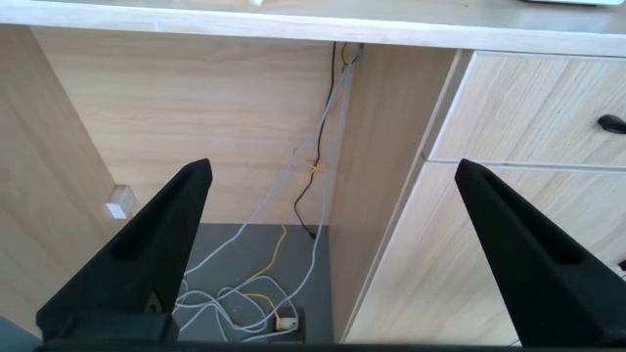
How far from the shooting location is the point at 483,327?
70.7 cm

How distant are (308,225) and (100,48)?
2.729 feet

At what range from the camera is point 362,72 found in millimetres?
701

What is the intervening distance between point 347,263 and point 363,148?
0.289 meters

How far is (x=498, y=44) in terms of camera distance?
259mm

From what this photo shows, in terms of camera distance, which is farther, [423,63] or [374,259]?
[374,259]

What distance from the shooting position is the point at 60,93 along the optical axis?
33.39 inches

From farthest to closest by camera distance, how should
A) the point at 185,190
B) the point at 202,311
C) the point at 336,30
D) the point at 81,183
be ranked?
the point at 202,311 > the point at 81,183 > the point at 336,30 > the point at 185,190

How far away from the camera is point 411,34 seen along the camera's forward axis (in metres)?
0.252

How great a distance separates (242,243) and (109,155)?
0.515m

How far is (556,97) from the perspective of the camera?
0.975 ft

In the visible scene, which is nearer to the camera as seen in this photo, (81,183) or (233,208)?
(81,183)

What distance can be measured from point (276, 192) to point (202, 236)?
1.111ft

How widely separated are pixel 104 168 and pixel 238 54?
589 millimetres

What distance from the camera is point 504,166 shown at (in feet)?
1.180

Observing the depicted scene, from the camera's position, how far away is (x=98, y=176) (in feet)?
3.307

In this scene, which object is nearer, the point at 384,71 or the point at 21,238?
the point at 384,71

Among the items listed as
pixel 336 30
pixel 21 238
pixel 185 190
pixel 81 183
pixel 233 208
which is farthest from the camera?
pixel 233 208

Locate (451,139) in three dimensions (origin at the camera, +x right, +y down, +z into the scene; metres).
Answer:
(0.137, -0.044, 0.331)

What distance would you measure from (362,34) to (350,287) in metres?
0.607

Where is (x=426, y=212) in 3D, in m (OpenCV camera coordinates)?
(0.143, 0.036, 0.420)

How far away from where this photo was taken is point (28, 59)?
759 millimetres

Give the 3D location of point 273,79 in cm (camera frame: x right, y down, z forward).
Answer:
(-10.1, -26.3, 84.0)
